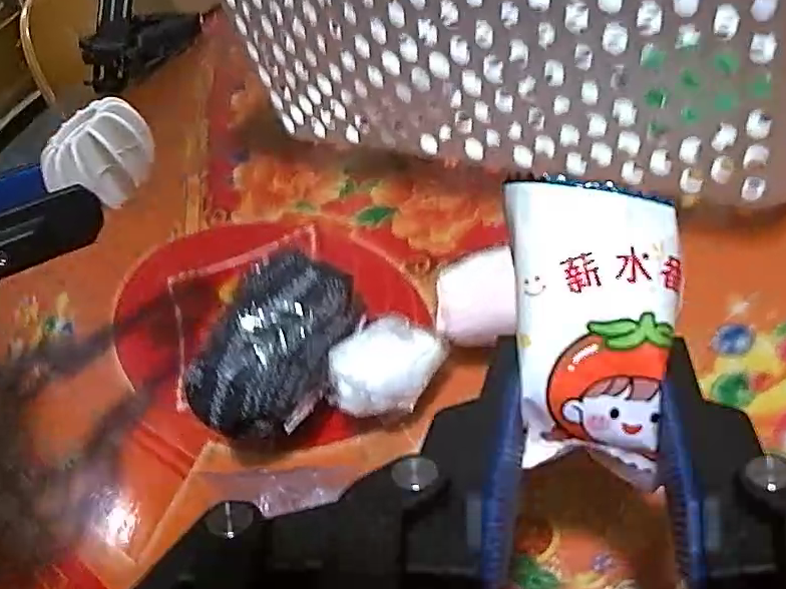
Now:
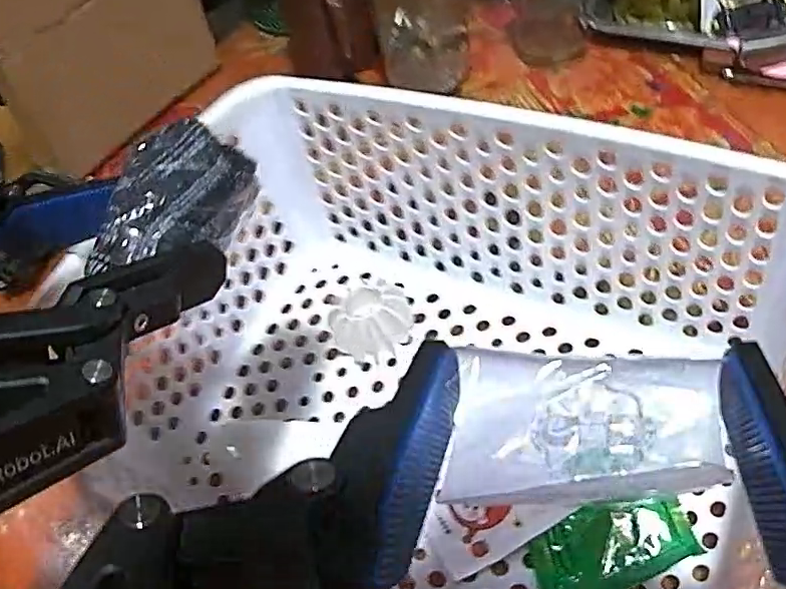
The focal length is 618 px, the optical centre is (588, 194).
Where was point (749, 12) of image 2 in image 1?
out of view
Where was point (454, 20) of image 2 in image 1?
out of view
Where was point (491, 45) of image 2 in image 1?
out of view
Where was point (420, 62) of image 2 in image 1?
out of view
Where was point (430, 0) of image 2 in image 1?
out of view
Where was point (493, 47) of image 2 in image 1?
out of view
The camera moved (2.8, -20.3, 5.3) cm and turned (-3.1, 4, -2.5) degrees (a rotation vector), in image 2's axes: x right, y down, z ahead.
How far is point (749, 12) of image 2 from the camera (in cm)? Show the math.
In image 1: out of view, so can't triangulate
Depth ≈ 49.2 cm
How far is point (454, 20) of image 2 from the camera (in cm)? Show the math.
In image 1: out of view, so can't triangulate
Depth ≈ 46.0 cm
